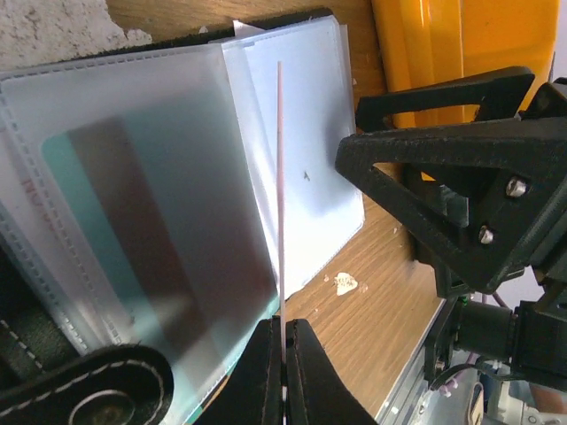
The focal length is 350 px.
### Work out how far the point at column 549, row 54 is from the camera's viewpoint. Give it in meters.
approximately 0.262 meters

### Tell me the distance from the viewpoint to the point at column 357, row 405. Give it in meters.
approximately 0.054 meters

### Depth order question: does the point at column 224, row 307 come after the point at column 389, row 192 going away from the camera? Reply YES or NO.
NO

